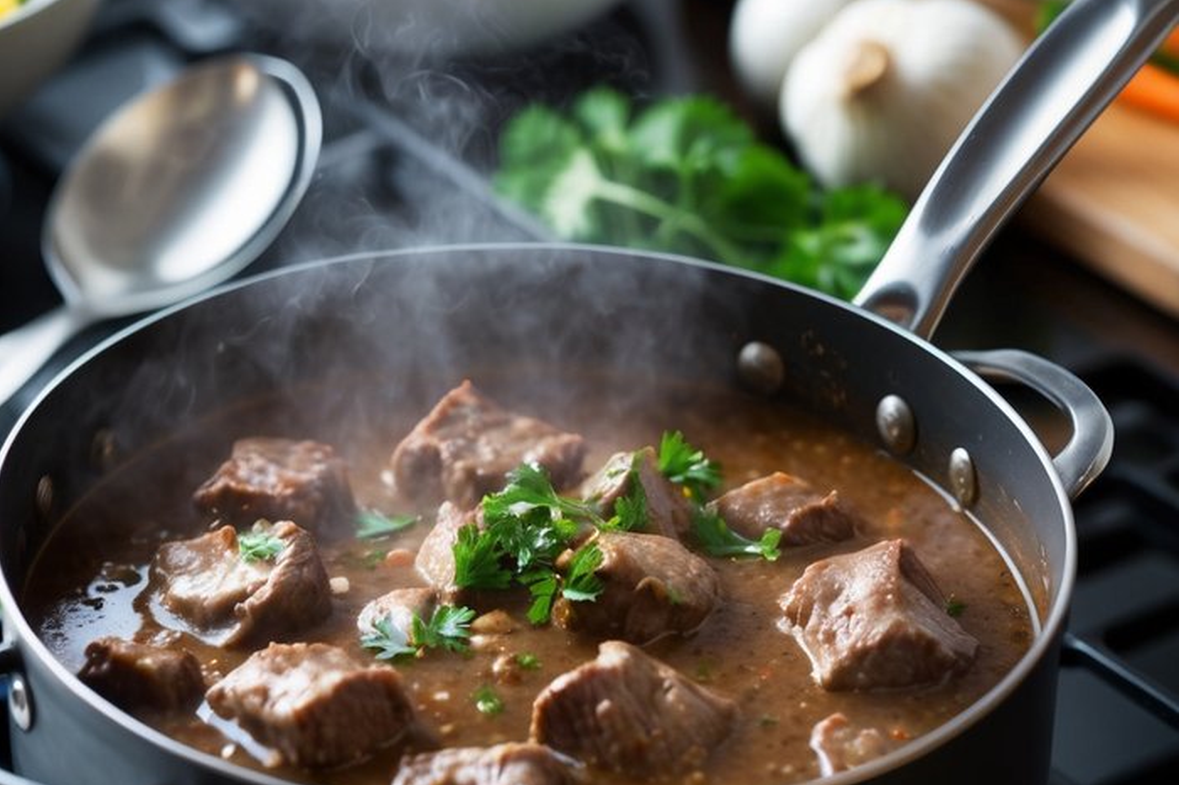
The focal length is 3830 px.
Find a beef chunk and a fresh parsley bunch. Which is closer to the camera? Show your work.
Beef chunk: at (630, 715), depth ≈ 86.8 cm
Fresh parsley bunch: at (693, 189), depth ≈ 115.3 cm
Compare the depths: 86.8 < 115.3
Closer: beef chunk
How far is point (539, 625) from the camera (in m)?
0.919
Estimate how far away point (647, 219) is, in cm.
116.5
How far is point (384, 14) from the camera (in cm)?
123.5
